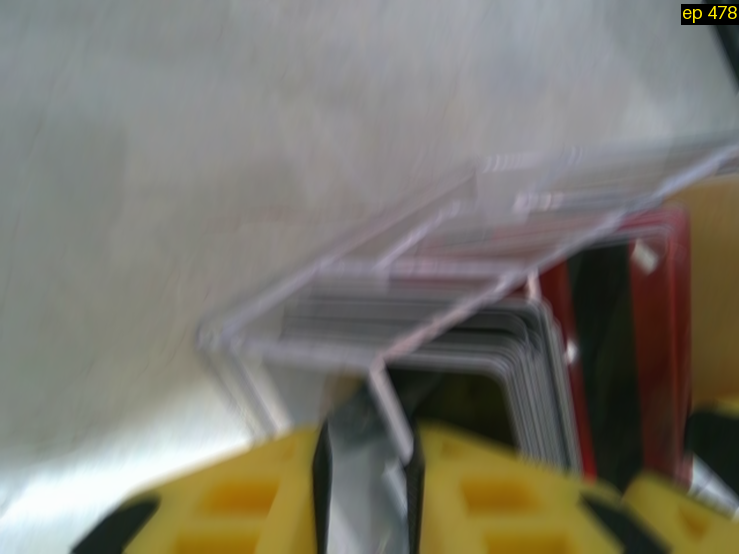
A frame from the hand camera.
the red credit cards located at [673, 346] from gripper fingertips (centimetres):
6.5
